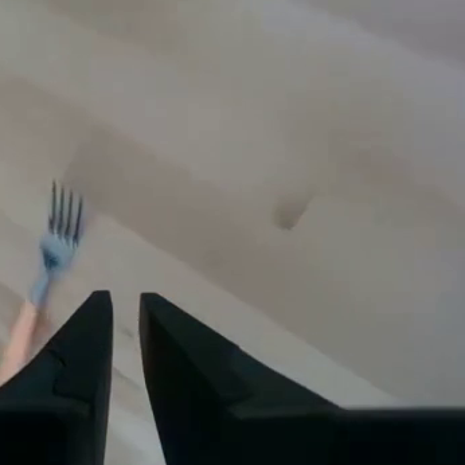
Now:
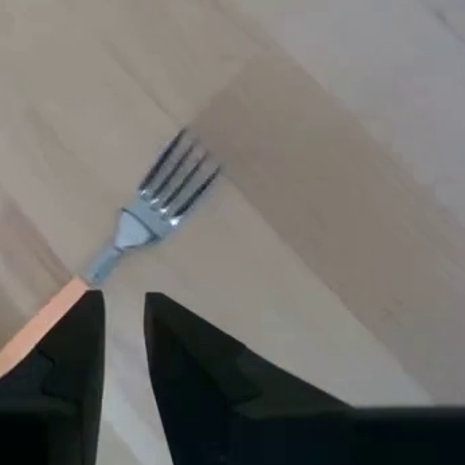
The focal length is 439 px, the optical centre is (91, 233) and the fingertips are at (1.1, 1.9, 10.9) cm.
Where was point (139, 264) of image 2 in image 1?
[63, 280]
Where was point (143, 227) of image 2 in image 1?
[57, 255]
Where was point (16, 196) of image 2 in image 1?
out of view
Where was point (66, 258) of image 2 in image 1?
[18, 292]
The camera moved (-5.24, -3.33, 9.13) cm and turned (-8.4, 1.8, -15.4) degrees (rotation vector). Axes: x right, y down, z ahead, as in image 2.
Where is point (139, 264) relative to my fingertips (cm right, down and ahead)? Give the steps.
Match in image 1: (63, 280)
Lens distortion: small
Corrected for the turn = (63, 280) rotated by (8.4, -1.8, 15.4) degrees = (47, 205)
Disparity in x = 47 − 139 = -92 px
Pixels from centre = 47 − 91 = -44 px
Depth = (focal length × move right − pixels from centre × move ahead) / disparity = (439 × (-5.24) − (-44) × 9.13) / (-92) = (-2300.36 − (-401.72)) / (-92) = -1898.64 / (-92) = 20.6 cm
Right of the camera = (x − centre x) × depth / focal length = (139 − 91) × 20.6 / 439 = 2.3 cm
Down from the camera = (y − centre y) × depth / focal length = (264 − 233) × 20.6 / 439 = 1.5 cm
From the fingertips = (right, down, depth) − fingertips = (2.3, 1.5, 20.6) − (1.1, 1.9, 10.9) = (1.2, -0.4, 9.7) cm
Between the fingers? no
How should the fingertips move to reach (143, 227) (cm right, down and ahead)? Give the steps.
Match in image 1: (57, 255)
Lens distortion: small
Corrected for the turn = (57, 255) rotated by (8.4, -1.8, 15.4) degrees = (47, 179)
Disparity in x = 47 − 143 = -96 px
Pixels from centre = 47 − 91 = -44 px
Depth = (focal length × move right − pixels from centre × move ahead) / disparity = (439 × (-5.24) − (-44) × 9.13) / (-96) = (-2300.36 − (-401.72)) / (-96) = -1898.64 / (-96) = 19.8 cm
Right of the camera = (x − centre x) × depth / focal length = (143 − 91) × 19.8 / 439 = 2.3 cm
Down from the camera = (y − centre y) × depth / focal length = (227 − 233) × 19.8 / 439 = -0.3 cm
From the fingertips = (right, down, depth) − fingertips = (2.3, -0.3, 19.8) − (1.1, 1.9, 10.9) = (1.2, -2.2, 8.9) cm
Between the fingers? no
